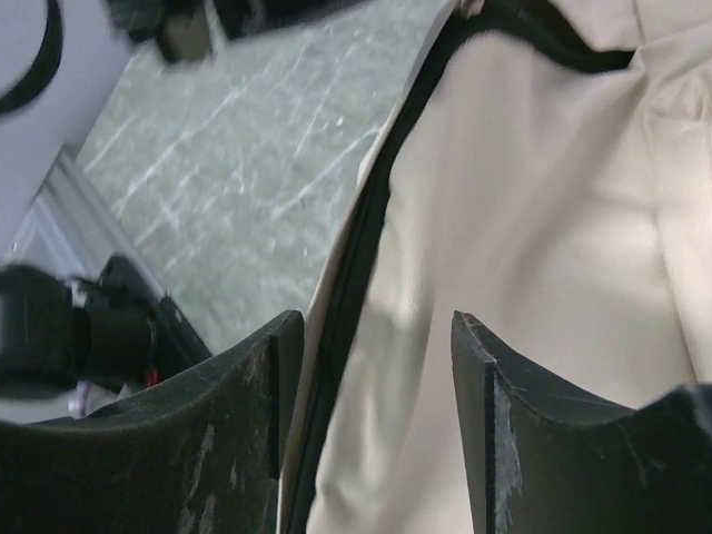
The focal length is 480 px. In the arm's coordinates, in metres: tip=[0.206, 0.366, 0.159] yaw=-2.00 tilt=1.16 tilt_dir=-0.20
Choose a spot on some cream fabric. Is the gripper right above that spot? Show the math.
Cream fabric: at (561, 223)
Going straight down, the gripper lands at: (380, 325)
Gap right in the image ~ 0.045 m
Gap up in the image ~ 0.047 m
Image right, in the arm's axes = (cos(yaw), sin(yaw)) = (cos(-2.00), sin(-2.00)) = (-0.416, -0.909)
Image up, in the arm's axes = (-sin(yaw), cos(yaw)) = (0.909, -0.416)
Move = gap right * image right + gap up * image up = 0.045 * (-0.416, -0.909) + 0.047 * (0.909, -0.416) = (0.024, -0.060) m
Goal = tip + move = (0.206, 0.366) + (0.024, -0.060) = (0.230, 0.306) m
Length of the move = sqrt(0.024**2 + (-0.060)**2) = 0.065 m
Lined up (within 0.02 m)? 0.065 >= 0.02, so no
